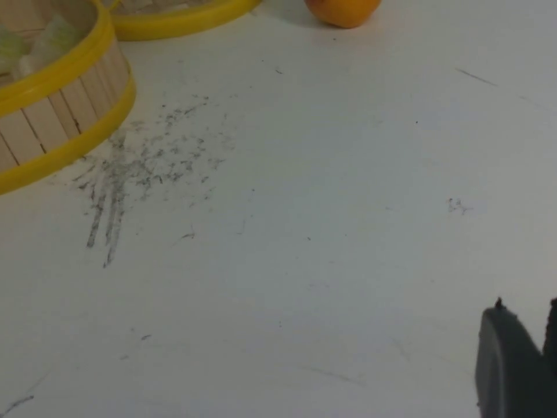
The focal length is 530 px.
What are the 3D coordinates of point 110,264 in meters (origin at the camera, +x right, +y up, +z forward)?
(-0.095, -0.032, 0.309)

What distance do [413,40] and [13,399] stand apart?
0.38 meters

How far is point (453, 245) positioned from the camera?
268 mm

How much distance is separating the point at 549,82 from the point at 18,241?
36.5 cm

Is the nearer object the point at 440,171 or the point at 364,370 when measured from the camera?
the point at 364,370

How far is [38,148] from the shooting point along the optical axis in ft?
1.23

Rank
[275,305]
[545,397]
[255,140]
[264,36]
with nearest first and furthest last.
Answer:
[545,397]
[275,305]
[255,140]
[264,36]

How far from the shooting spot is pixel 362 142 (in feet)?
1.14

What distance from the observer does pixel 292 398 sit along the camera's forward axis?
225 millimetres

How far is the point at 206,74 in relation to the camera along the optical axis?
0.46 metres

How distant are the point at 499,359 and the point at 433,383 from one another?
0.14 meters

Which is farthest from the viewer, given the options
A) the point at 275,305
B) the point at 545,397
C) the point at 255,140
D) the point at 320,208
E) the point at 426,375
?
the point at 255,140

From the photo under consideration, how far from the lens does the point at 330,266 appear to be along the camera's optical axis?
275mm

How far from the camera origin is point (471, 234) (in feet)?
0.89

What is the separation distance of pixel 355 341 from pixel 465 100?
20.6 cm

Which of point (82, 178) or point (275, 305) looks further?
point (82, 178)

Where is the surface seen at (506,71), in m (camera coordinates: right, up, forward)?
(0.166, 0.101, 0.376)

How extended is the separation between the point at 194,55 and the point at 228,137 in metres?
0.15

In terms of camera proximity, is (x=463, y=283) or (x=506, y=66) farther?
(x=506, y=66)

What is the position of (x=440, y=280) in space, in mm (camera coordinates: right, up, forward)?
(80, -35, 254)

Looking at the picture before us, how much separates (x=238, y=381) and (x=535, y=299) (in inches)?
5.54

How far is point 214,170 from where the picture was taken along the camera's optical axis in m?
0.36

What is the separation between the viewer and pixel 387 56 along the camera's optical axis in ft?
1.40
